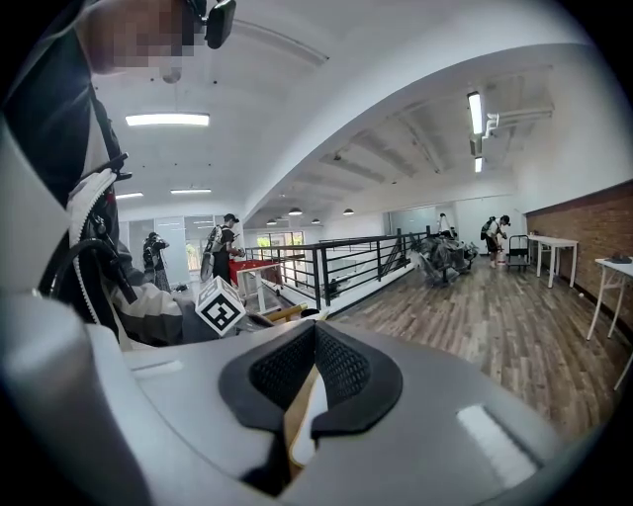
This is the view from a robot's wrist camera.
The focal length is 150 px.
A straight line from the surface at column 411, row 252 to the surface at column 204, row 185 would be 669 cm long.
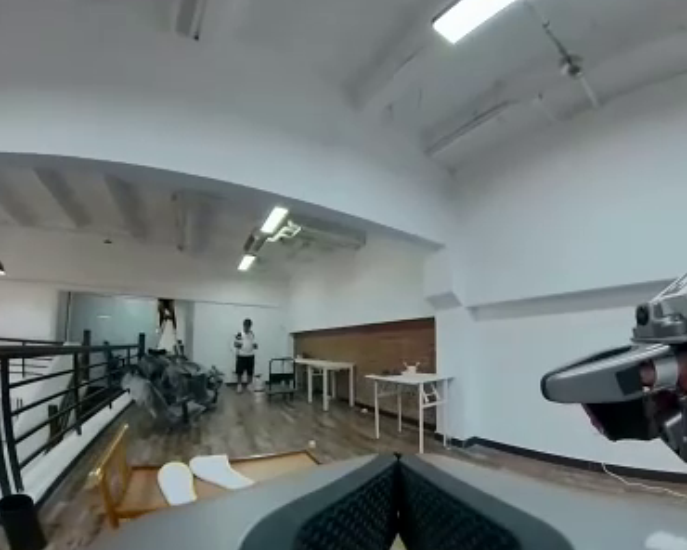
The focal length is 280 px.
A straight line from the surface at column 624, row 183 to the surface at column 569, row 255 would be 75 cm long.
